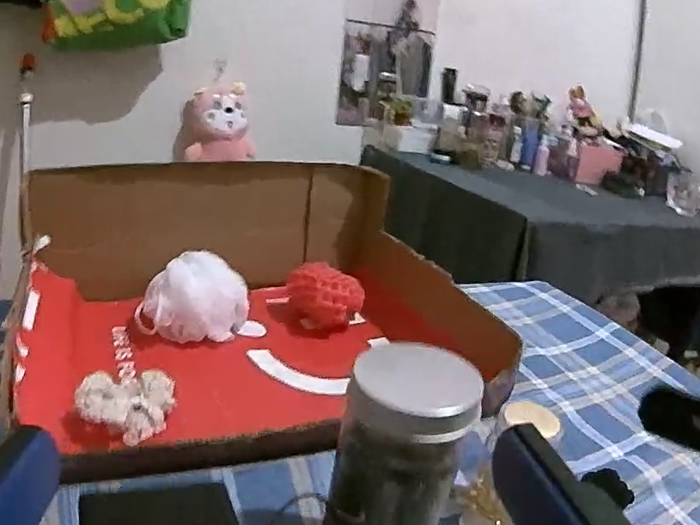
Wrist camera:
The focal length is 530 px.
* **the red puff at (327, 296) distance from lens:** 0.471m
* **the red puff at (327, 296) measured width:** 0.071m
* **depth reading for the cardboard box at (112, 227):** 0.490m
